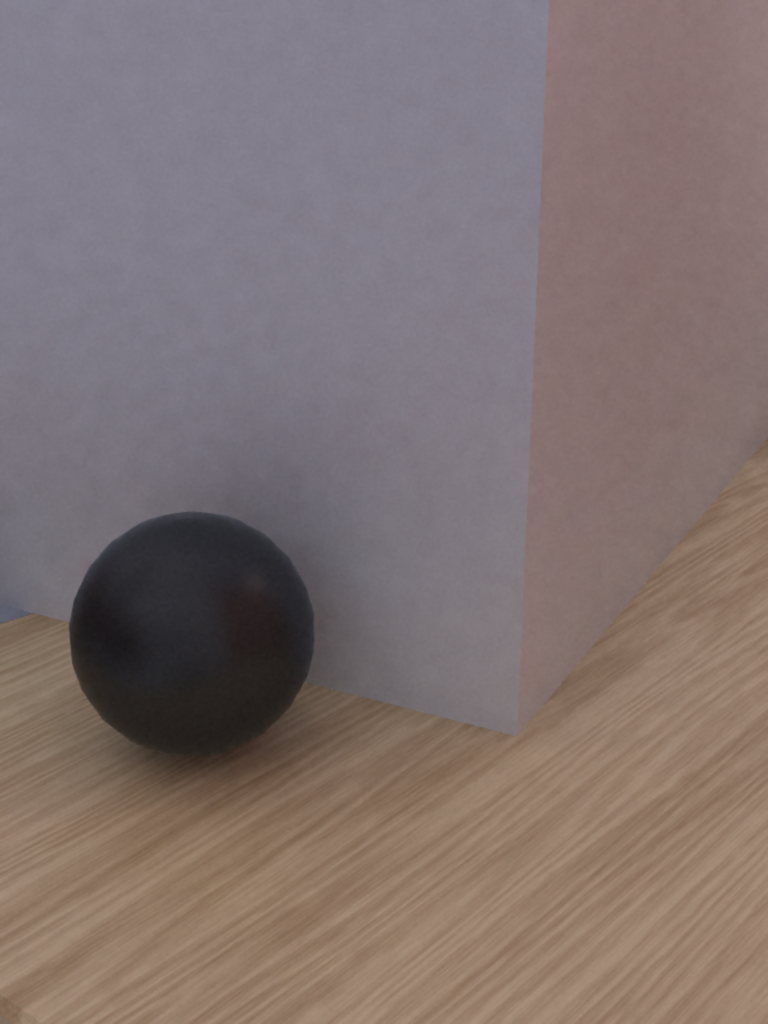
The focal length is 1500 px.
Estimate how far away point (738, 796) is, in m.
0.338
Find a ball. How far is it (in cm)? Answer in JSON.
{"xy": [191, 634], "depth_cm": 32.2}
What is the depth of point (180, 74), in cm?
34.4
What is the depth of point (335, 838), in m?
0.322
